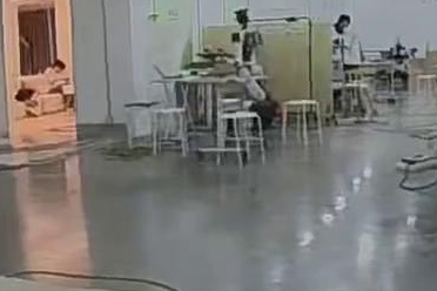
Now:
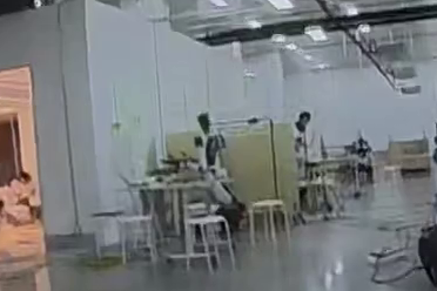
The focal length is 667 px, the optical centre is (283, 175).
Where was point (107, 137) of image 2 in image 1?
[143, 29]
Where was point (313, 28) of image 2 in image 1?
out of view
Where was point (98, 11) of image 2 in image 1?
out of view
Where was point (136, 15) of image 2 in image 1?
out of view
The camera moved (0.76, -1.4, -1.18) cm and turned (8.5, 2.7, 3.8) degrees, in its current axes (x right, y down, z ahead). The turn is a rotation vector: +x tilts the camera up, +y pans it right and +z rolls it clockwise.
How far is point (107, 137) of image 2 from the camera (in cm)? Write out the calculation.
In image 1: (143, 29)
Lens distortion: too large to triangulate
Estimated depth ≈ 742.6 cm
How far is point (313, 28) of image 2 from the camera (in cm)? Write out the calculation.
In image 1: out of view, so can't triangulate
Estimated depth ≈ 806.2 cm
